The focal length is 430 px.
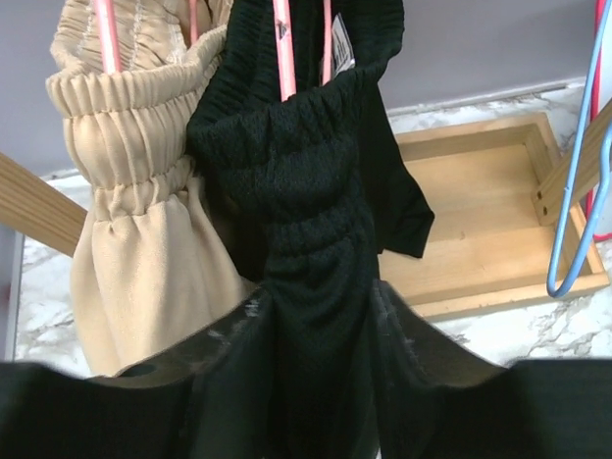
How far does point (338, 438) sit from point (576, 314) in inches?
18.62

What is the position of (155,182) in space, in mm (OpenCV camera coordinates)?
(-48, -15, 141)

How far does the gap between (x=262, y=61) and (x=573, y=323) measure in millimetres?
504

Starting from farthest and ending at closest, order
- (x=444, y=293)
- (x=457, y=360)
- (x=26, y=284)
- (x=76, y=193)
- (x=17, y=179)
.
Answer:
(x=76, y=193) > (x=26, y=284) > (x=444, y=293) > (x=17, y=179) > (x=457, y=360)

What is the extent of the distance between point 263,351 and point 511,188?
527mm

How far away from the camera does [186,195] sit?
0.15m

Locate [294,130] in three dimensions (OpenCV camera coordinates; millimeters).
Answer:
(-3, -29, 127)

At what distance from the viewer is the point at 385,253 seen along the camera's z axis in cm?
53.7

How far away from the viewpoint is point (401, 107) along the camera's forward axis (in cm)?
62.4

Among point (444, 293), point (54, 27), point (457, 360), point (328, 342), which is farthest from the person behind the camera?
point (444, 293)

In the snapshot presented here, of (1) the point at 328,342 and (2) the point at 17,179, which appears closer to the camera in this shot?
(1) the point at 328,342

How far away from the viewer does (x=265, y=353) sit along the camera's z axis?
11.5 centimetres

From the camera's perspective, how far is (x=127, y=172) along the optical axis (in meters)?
0.14

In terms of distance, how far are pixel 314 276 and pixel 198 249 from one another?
0.145 ft

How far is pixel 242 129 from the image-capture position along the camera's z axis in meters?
0.13

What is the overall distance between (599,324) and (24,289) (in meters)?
0.73

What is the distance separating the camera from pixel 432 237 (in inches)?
21.13

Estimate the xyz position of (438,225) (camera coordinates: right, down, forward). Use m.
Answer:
(0.174, -0.006, 0.542)

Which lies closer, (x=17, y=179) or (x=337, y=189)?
(x=337, y=189)

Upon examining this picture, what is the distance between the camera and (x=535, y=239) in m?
0.52

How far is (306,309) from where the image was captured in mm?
131

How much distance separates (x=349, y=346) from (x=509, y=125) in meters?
0.51

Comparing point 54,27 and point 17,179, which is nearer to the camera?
point 17,179
